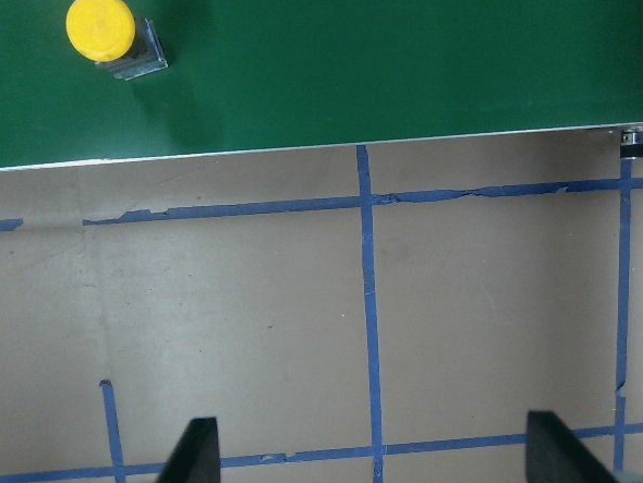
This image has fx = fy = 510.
How much distance separates the camera from point (x=554, y=222)? Reply in plain English. Answer: Point (x=554, y=222) has a depth from the camera of 46.1cm.
How much distance separates the camera from point (x=177, y=51)? Reply in plain English. Answer: Point (x=177, y=51) has a depth from the camera of 36.3cm.
How much distance separates the camera from point (x=196, y=442)? Reply in plain English. Answer: Point (x=196, y=442) has a depth from the camera of 12.9cm.
How much distance separates the camera from point (x=637, y=60)? Reply in plain English. Answer: Point (x=637, y=60) has a depth from the camera of 37.1cm.
How much distance separates the camera from point (x=108, y=451)? Reply in plain English. Answer: Point (x=108, y=451) has a depth from the camera of 48.2cm.
How much distance separates the camera from point (x=594, y=468)? Reply in plain English. Answer: Point (x=594, y=468) has a depth from the camera of 11.1cm.
If you stretched a string from point (x=572, y=300) straight to point (x=177, y=51), how long would it be? Reply in plain English. Answer: Taking depth into account, point (x=572, y=300) and point (x=177, y=51) are 40.4cm apart.
How far away from the viewer does point (x=572, y=300) sit? Reply in plain English. Answer: The depth at point (x=572, y=300) is 47.2cm.
